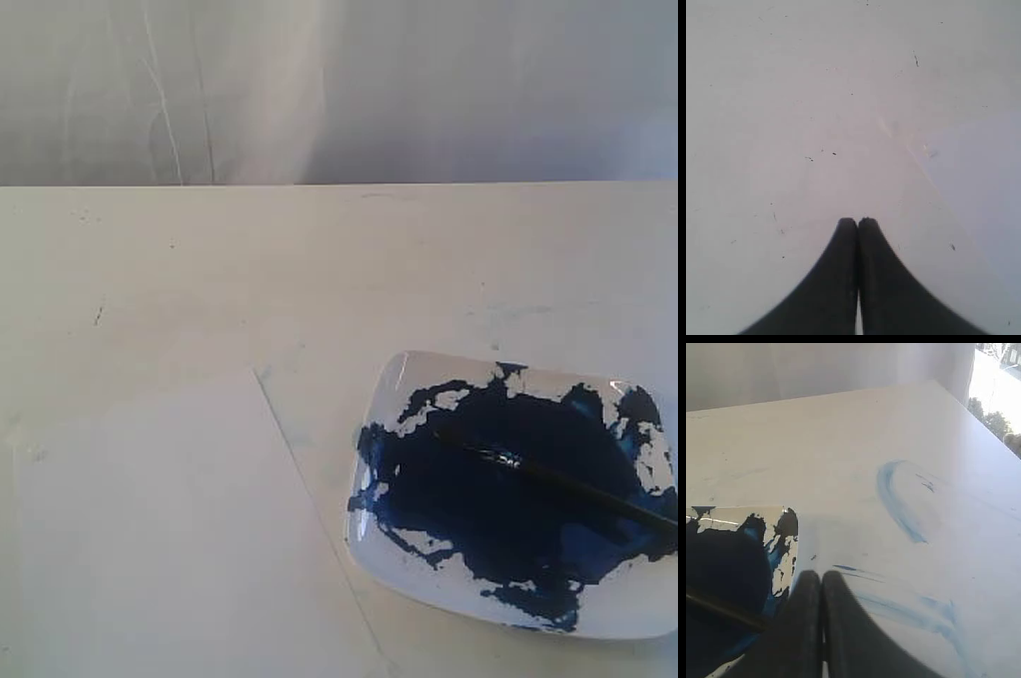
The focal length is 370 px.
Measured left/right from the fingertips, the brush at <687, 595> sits 106 mm to the left.
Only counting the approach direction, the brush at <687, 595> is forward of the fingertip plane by 165 mm.
